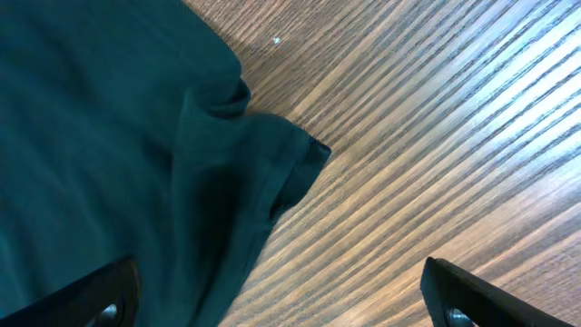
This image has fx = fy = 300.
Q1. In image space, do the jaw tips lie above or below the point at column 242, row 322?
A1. Above.

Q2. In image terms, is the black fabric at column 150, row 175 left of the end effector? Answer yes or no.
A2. Yes.

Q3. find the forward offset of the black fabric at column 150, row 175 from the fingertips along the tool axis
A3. 6.6 cm.

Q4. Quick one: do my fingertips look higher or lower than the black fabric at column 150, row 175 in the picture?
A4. Lower.

